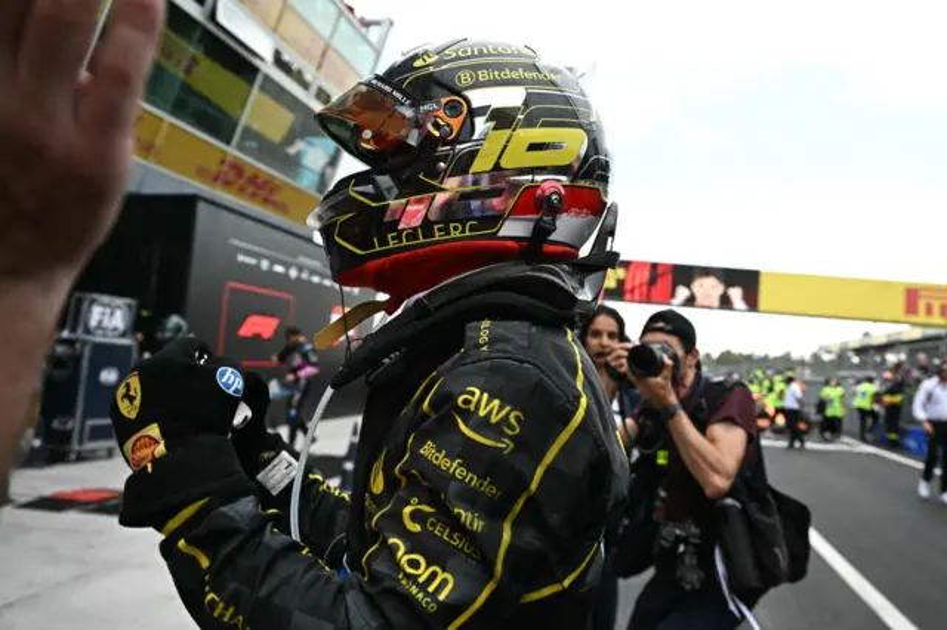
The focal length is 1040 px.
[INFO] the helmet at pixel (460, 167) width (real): 9.4 inches
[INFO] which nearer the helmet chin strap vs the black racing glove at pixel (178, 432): the black racing glove
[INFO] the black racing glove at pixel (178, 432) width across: 4.2 inches
